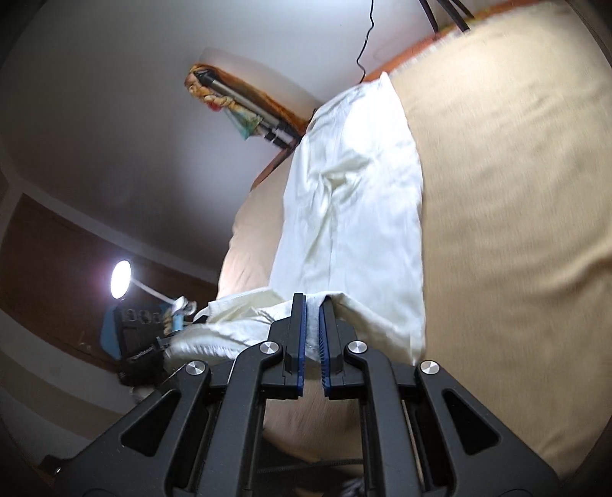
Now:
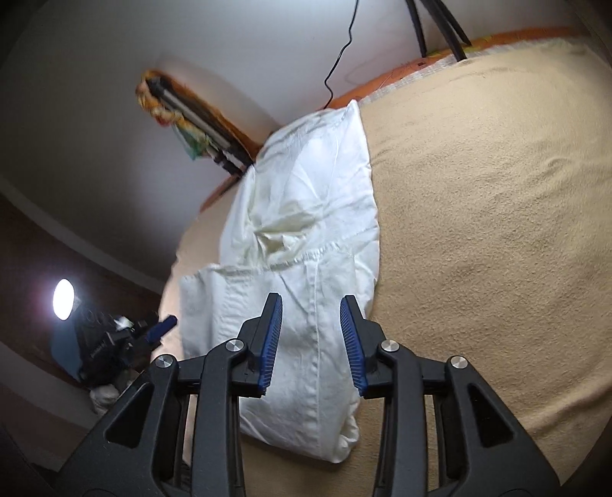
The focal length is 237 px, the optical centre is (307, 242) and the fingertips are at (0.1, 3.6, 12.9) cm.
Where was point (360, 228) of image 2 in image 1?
[405, 158]
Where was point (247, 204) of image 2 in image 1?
[306, 164]
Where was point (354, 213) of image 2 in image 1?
[399, 149]
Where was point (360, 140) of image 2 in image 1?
[395, 101]
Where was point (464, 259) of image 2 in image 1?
[484, 167]
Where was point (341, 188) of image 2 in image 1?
[386, 135]
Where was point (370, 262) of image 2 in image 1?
[417, 178]
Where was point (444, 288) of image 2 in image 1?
[474, 188]
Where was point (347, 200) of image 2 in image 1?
[393, 142]
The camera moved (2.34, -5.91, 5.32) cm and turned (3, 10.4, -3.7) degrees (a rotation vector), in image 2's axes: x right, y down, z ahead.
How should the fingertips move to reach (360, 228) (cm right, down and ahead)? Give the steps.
Match in image 1: (405, 158)
Lens distortion: too large to triangulate
Depth ≈ 19.2 cm
Right of the camera = (x - centre x) × depth / focal length = (360 - 307) × 19.2 / 237 = 4.3 cm
Down from the camera = (y - centre y) × depth / focal length = (228 - 242) × 19.2 / 237 = -1.1 cm
From the fingertips = (right, down, depth) - fingertips = (4.3, -1.1, 19.2) - (0.1, 3.6, 12.9) = (4.2, -4.7, 6.3) cm
Between the fingers? no
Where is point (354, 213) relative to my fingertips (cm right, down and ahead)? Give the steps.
Match in image 1: (399, 149)
Lens distortion: too large to triangulate
Depth ≈ 20.5 cm
Right of the camera = (x - centre x) × depth / focal length = (354 - 307) × 20.5 / 237 = 4.1 cm
Down from the camera = (y - centre y) × depth / focal length = (213 - 242) × 20.5 / 237 = -2.5 cm
From the fingertips = (right, down, depth) - fingertips = (4.1, -2.5, 20.5) - (0.1, 3.6, 12.9) = (4.0, -6.1, 7.6) cm
Between the fingers? no
